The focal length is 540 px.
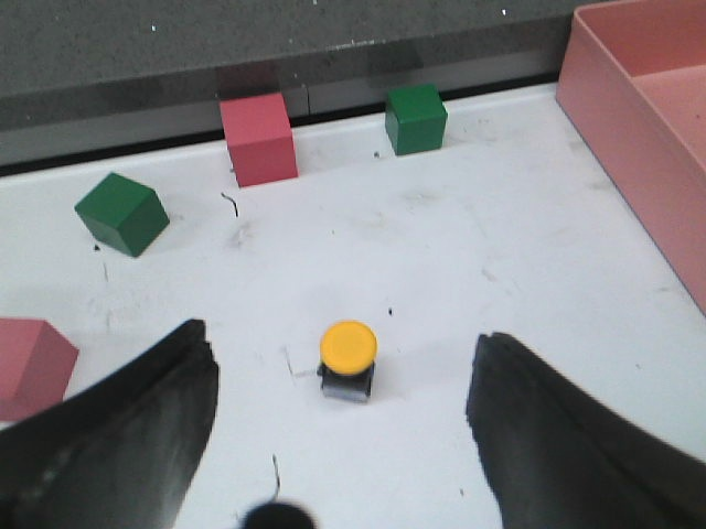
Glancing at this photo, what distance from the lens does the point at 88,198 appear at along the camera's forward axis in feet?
1.510

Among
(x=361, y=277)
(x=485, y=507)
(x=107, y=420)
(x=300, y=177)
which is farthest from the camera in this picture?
(x=300, y=177)

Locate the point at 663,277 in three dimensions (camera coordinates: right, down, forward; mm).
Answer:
(268, 32, 472)

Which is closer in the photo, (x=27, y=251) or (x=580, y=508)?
(x=580, y=508)

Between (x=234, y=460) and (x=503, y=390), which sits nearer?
(x=503, y=390)

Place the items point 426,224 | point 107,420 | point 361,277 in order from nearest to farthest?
1. point 107,420
2. point 361,277
3. point 426,224

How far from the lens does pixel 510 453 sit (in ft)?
0.323

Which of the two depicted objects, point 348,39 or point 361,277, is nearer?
point 361,277

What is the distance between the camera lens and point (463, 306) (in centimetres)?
45.7

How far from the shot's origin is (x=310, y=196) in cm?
52.5

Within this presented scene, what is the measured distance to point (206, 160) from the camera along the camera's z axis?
552 mm

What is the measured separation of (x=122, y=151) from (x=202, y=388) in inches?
20.26

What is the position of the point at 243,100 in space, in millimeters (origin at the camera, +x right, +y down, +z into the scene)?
(-105, -132, 514)

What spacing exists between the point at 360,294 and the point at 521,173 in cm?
21.2

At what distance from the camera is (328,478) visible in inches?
14.96

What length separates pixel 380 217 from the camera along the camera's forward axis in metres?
0.512

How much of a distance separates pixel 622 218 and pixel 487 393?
0.461 metres

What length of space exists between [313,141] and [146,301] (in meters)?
0.231

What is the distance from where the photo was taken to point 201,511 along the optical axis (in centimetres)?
36.9

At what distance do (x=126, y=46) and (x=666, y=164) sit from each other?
0.485m

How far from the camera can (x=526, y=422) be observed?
9.3cm

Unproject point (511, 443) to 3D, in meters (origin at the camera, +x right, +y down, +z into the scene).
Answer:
(0.028, 0.037, 0.098)

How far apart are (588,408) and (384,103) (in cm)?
53.6
